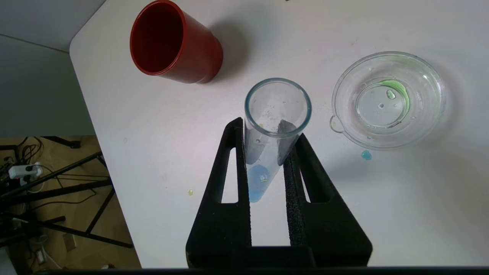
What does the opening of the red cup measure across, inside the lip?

8 cm

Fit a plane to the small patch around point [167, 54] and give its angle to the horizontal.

81 degrees

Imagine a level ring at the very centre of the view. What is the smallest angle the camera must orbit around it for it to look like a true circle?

25 degrees

